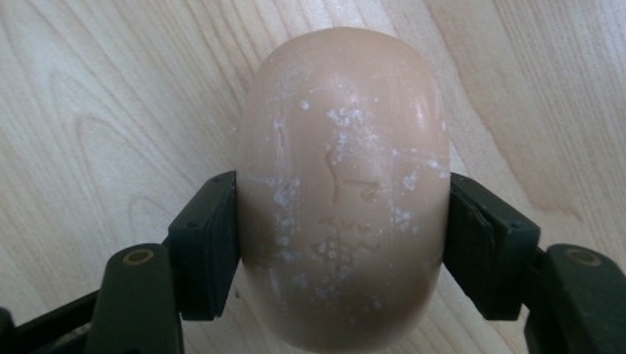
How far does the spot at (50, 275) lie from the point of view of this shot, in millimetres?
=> approximately 107 mm
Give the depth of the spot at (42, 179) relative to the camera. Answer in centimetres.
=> approximately 10.3 cm
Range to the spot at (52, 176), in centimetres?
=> approximately 10.3 cm
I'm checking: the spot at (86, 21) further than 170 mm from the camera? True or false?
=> false
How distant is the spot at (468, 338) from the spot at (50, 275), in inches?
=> approximately 5.8 in
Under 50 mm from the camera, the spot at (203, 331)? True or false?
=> false
